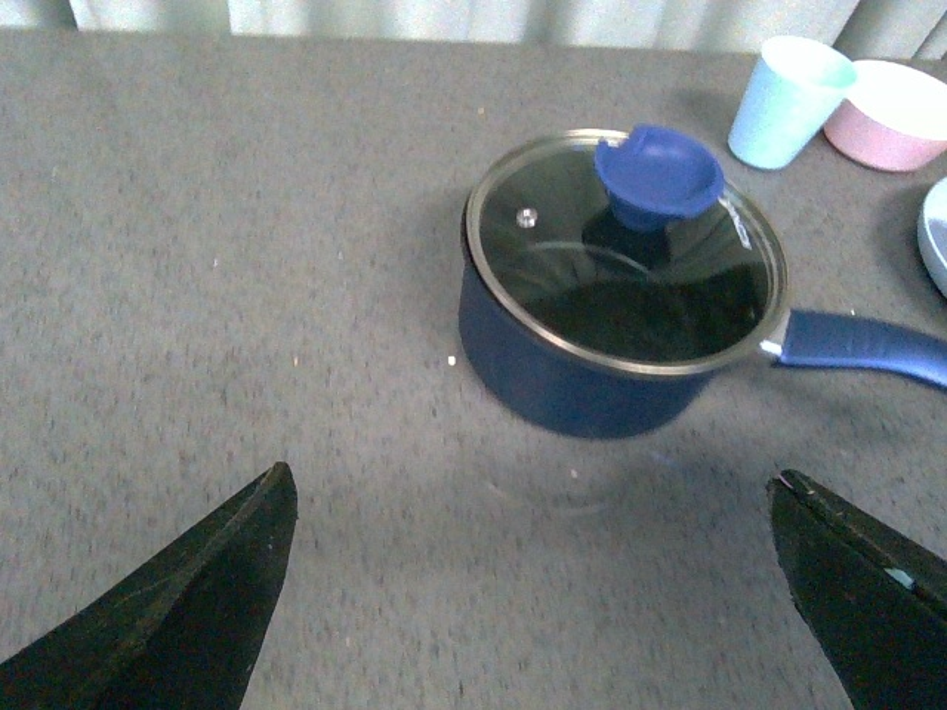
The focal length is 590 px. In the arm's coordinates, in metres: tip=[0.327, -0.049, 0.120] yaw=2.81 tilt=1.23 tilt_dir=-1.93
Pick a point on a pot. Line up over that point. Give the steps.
Pot: pixel (616, 363)
Spot straight below the gripper: (436, 708)
Gap right in the image ≈ 0.064 m
Gap up in the image ≈ 0.117 m
Image right, in the arm's axes = (cos(yaw), sin(yaw)) = (cos(2.81), sin(2.81)) = (-0.946, 0.326)
Image up, in the arm's axes = (-sin(yaw), cos(yaw)) = (-0.326, -0.946)
Move = gap right * image right + gap up * image up = 0.064 * (-0.946, 0.326) + 0.117 * (-0.326, -0.946) = (-0.099, -0.090) m
Target = tip + move = (0.327, -0.049) + (-0.099, -0.090) = (0.228, -0.139) m
Distance to move = sqrt((-0.099)^2 + (-0.090)^2) = 0.134 m
Lined up to begin with (within 0.02 m)? 0.134 >= 0.02, so no
